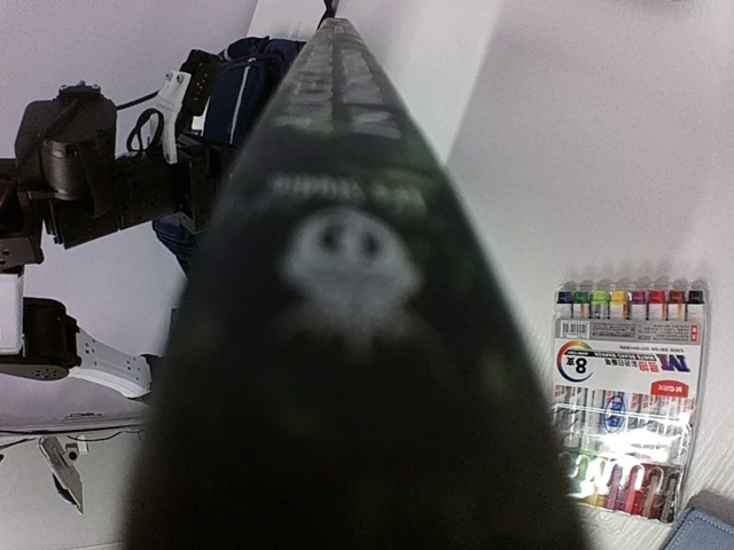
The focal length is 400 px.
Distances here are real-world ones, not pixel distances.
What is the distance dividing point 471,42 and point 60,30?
698 millimetres

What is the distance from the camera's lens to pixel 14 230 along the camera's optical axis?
204 mm

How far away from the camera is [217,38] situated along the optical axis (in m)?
0.668

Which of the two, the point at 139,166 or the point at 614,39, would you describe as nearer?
the point at 614,39

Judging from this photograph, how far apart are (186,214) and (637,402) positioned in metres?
0.351

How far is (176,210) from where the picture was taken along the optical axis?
11.86 inches

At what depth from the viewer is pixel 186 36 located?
2.057 ft

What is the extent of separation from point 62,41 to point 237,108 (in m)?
0.466

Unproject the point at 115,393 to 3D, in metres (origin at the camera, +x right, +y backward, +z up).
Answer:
(-0.606, -0.828, -0.293)

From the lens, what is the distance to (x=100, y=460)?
101.0 cm

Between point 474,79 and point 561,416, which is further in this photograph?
point 474,79

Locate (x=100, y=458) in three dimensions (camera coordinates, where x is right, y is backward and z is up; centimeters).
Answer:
(-84.5, -100.7, -59.9)

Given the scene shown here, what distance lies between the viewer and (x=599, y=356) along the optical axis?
0.203m

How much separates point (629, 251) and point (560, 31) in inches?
6.53

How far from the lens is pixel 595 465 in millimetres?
195

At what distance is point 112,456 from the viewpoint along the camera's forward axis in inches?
40.89
